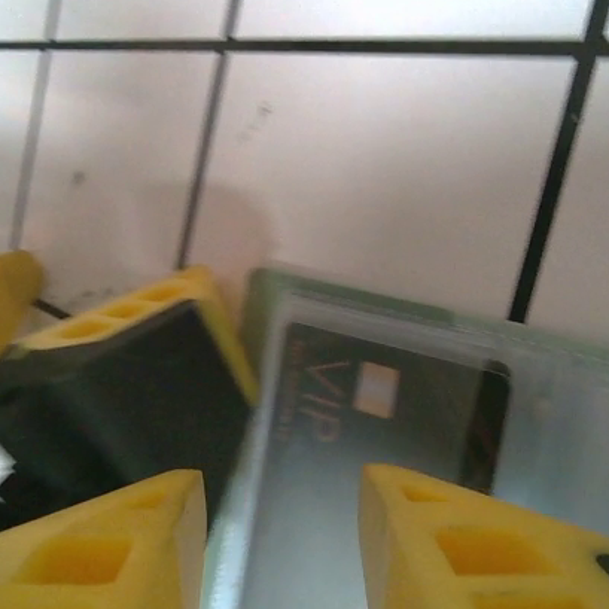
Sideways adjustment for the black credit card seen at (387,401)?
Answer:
right 0.025 m
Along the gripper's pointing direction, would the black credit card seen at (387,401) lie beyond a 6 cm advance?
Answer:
no
